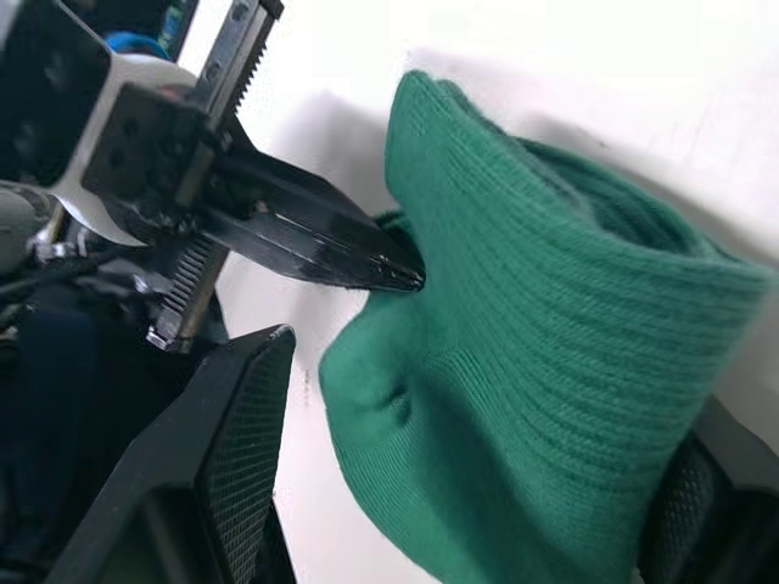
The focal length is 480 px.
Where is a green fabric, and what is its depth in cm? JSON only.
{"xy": [548, 403], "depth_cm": 6.6}
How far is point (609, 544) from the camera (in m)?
0.067
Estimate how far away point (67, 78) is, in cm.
11.6
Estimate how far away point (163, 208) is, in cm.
13.8
